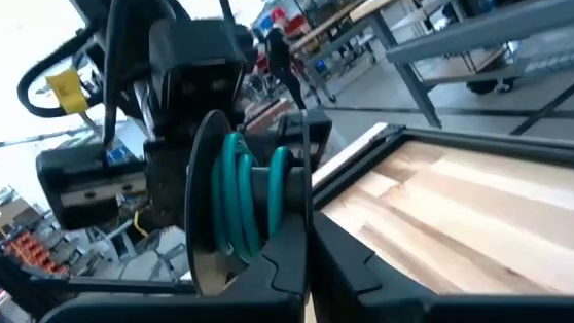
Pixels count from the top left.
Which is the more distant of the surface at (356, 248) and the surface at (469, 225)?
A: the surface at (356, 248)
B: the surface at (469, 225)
B
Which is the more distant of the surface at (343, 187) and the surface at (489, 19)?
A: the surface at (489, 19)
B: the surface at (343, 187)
A
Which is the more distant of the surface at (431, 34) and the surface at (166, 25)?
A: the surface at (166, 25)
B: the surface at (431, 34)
B
